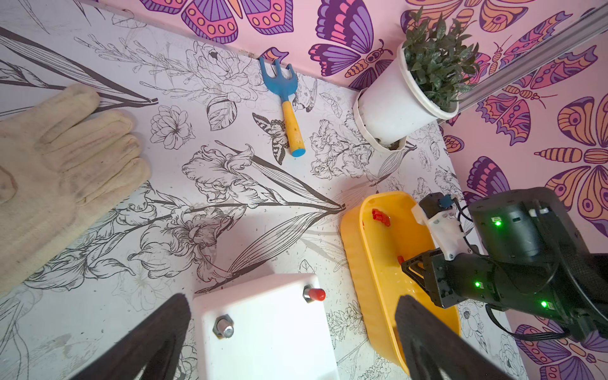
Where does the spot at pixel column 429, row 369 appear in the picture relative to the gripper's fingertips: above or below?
Below.

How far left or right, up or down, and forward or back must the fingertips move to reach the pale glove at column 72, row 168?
Left 0.237 m, then up 0.001 m, then forward 0.150 m.

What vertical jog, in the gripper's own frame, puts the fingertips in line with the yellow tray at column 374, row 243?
Down 0.184 m.

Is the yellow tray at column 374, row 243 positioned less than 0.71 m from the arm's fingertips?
Yes.

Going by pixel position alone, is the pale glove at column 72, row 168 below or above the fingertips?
Above.

